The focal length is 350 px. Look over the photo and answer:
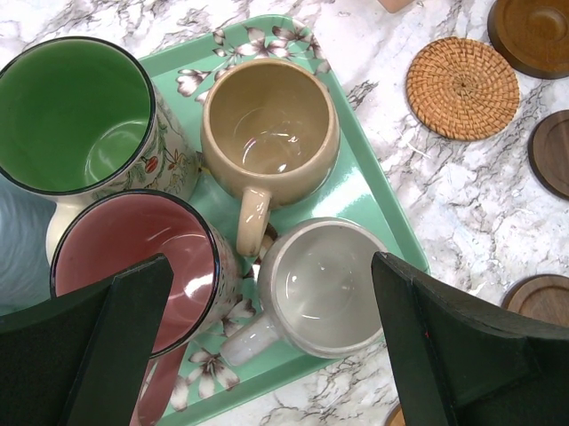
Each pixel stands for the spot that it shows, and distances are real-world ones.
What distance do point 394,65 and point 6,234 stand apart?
34.4 cm

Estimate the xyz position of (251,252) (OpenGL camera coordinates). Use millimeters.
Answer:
(-24, -23, -233)

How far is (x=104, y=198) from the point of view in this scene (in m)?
0.183

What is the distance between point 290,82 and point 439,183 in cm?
16.5

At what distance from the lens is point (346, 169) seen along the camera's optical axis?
1.022ft

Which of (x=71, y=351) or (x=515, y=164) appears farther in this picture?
(x=515, y=164)

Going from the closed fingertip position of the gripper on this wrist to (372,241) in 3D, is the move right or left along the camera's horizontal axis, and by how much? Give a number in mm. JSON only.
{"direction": "right", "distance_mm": 59}

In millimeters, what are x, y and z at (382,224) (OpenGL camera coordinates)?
(82, -5, -302)

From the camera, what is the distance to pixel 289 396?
0.913 ft

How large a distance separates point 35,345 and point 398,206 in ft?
0.869

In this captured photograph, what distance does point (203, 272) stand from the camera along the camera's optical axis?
0.927 ft

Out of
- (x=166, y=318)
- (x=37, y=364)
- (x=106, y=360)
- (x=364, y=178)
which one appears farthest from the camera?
(x=364, y=178)

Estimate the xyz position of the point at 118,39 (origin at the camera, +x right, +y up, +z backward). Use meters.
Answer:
(-0.167, 0.176, -0.341)

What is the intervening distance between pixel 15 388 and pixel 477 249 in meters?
0.322

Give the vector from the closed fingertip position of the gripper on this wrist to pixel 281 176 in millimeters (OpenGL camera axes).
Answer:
(3, 44, -69)

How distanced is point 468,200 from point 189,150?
24.5 cm

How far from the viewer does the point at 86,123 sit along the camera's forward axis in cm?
27.1

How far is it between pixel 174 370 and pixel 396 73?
31.8 cm

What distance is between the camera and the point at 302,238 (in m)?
0.217

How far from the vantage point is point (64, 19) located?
34.5cm

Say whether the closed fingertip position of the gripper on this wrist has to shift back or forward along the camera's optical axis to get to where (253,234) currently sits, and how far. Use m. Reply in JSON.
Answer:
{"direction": "forward", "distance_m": 0.076}

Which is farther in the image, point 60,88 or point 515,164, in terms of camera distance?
point 515,164

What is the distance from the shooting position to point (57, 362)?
0.075 m

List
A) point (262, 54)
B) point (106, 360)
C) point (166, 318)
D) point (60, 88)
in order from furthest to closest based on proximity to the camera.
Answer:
point (262, 54) > point (166, 318) > point (60, 88) > point (106, 360)

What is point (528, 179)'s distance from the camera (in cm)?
31.5

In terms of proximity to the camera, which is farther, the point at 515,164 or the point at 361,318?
the point at 515,164

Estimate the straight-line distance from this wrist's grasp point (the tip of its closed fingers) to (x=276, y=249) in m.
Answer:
0.069
